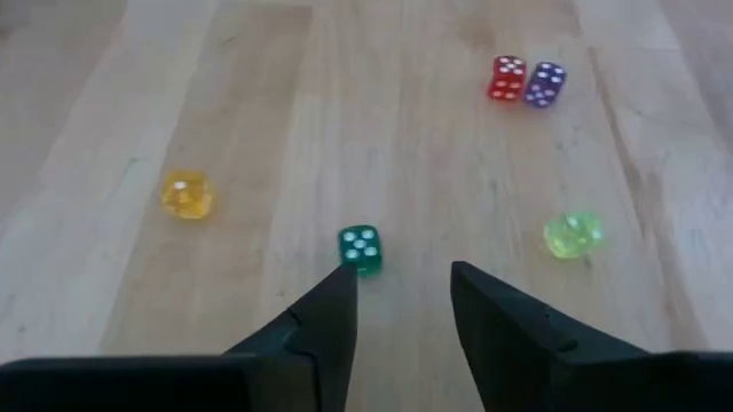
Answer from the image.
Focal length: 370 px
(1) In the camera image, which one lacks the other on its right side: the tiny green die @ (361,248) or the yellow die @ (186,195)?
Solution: the tiny green die
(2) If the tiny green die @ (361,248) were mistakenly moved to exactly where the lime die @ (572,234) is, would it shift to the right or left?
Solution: right
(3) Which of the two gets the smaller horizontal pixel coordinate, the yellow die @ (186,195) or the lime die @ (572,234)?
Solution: the yellow die
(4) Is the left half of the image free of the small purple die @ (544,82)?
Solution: yes
